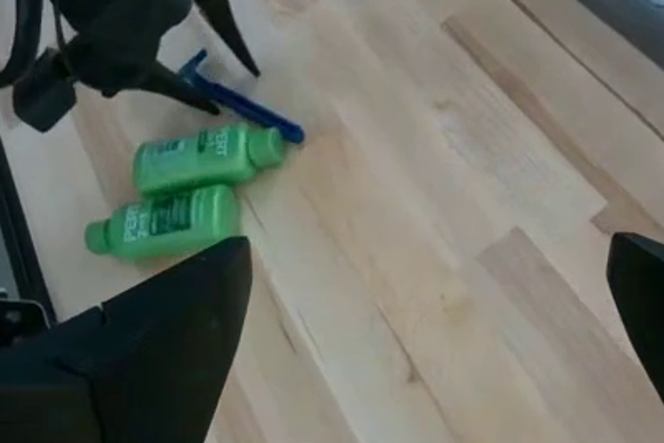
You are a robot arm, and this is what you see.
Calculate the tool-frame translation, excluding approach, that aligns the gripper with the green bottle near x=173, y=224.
Move 140 mm left and 86 mm down.
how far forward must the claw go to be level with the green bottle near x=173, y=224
The green bottle near x=173, y=224 is 195 mm ahead.
